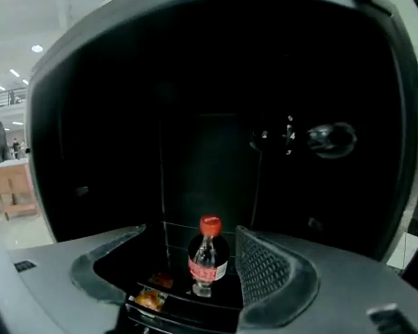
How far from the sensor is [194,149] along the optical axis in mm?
384

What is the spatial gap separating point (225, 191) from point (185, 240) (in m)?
0.228

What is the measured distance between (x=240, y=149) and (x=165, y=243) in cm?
41.8

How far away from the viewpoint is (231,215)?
40.2 centimetres

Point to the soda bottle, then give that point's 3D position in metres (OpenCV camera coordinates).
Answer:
(208, 258), at (0.002, 0.126, 0.172)

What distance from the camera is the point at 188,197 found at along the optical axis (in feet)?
1.360

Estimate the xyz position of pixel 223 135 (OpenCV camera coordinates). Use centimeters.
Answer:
(4.1, -8.2, 36.1)

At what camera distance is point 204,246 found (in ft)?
0.592

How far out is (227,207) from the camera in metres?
0.399

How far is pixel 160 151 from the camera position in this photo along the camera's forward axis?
1.322 feet

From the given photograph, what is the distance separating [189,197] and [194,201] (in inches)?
0.70

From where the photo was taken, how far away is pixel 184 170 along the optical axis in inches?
15.79

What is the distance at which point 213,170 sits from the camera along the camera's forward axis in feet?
1.266

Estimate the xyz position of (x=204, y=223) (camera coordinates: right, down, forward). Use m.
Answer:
(-0.005, 0.077, 0.181)
